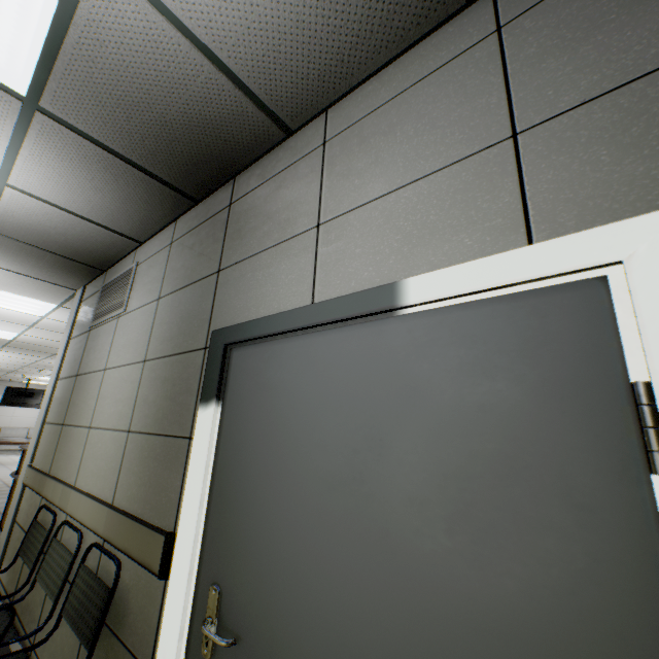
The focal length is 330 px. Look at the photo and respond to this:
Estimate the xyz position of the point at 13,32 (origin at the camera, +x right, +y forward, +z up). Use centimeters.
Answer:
(-139, 145, 131)

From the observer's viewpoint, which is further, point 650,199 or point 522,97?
point 522,97

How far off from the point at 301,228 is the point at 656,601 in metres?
1.59

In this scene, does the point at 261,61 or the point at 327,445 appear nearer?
the point at 327,445

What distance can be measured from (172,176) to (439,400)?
2273mm

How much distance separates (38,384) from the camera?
1736 cm

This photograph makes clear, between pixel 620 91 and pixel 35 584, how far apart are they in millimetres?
4389

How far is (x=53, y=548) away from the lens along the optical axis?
238cm

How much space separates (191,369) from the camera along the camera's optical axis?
1928mm

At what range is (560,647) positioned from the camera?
66 centimetres

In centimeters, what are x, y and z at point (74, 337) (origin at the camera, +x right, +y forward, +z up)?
(-301, 389, -9)

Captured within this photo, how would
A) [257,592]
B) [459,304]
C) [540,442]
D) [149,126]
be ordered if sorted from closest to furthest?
[540,442]
[459,304]
[257,592]
[149,126]

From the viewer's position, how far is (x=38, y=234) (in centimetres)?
305

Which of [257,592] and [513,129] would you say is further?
[257,592]

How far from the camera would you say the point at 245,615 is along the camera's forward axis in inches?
46.3

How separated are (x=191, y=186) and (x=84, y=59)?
33.3 inches

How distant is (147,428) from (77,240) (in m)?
2.19

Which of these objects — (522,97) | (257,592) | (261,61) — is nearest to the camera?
(522,97)

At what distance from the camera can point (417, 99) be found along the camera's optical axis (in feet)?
4.39

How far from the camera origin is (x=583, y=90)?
931mm

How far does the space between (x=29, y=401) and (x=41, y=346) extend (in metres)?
9.86

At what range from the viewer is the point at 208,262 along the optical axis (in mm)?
2158

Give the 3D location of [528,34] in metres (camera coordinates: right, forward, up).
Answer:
(0.66, 1.09, 0.98)
